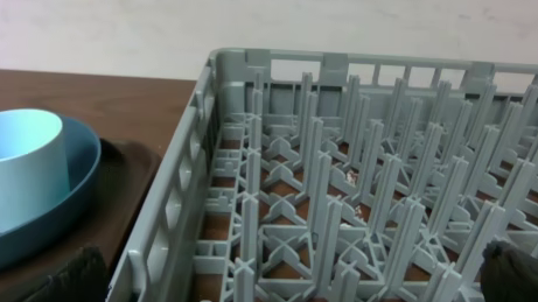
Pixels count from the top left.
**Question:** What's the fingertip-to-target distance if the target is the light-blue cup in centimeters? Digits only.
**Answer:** 26

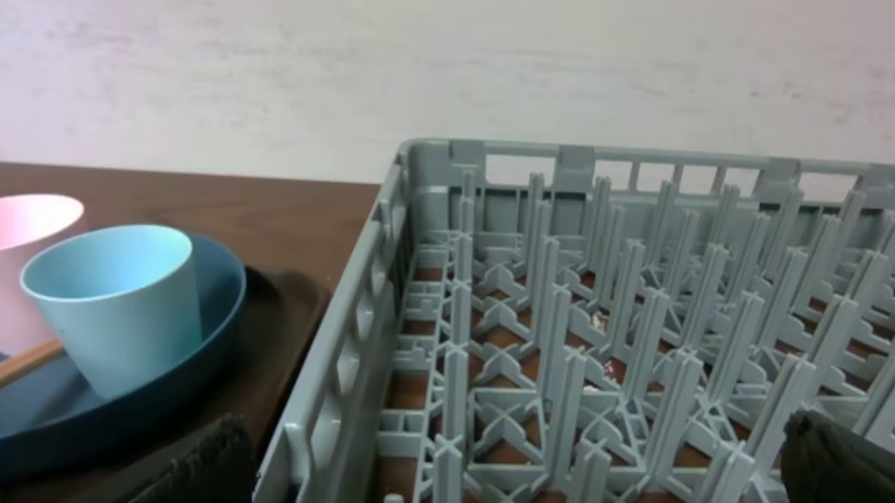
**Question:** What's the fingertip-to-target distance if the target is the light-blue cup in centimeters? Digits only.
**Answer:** 26

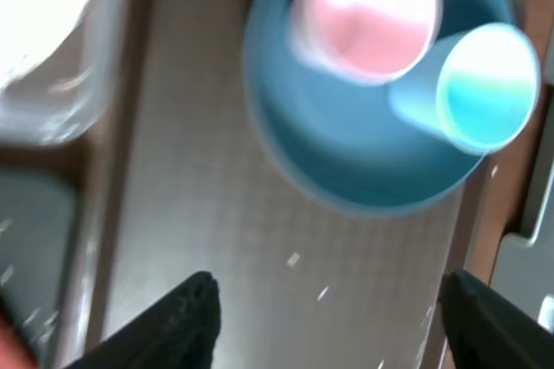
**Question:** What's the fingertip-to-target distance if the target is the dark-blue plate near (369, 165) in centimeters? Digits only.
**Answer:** 22

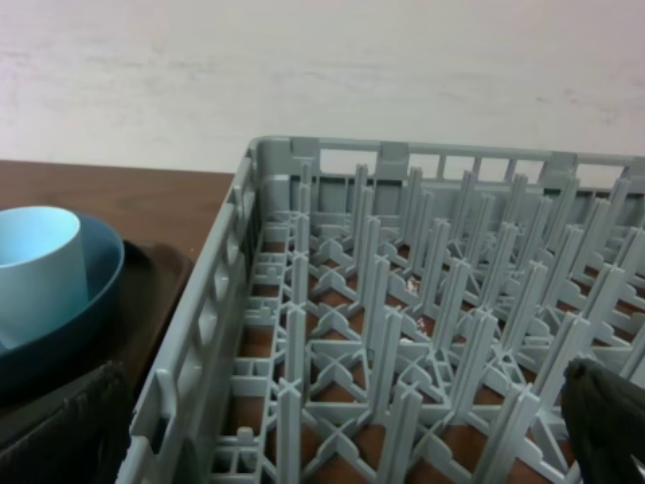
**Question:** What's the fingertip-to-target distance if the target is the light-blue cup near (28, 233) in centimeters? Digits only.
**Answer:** 31

